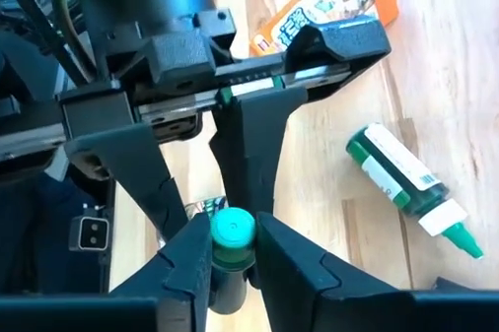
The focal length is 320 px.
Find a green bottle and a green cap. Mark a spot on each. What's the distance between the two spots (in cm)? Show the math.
Green bottle: pixel (414, 190), depth ~ 23.0 cm
Green cap: pixel (457, 232), depth ~ 21.9 cm
Gap in the image plane ~ 3.7 cm
Depth gap = 23.0 - 21.9 = 1.1 cm
Straight-line distance = sqrt(gap in the image plane**2 + depth gap**2) = sqrt(3.7**2 + 1.1**2) = 3.9 cm
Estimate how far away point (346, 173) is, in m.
0.293
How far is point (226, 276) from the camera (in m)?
0.115
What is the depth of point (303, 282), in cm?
6.7
